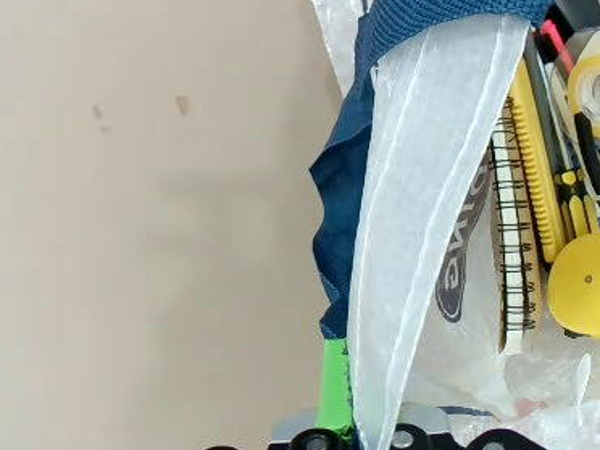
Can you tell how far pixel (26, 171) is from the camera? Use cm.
About 37.5 cm.
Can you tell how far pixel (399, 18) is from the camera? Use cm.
About 10.9 cm.
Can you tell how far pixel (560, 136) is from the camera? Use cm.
About 30.9 cm.
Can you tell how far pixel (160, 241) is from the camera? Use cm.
About 37.1 cm.
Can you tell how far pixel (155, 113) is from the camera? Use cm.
About 36.8 cm.
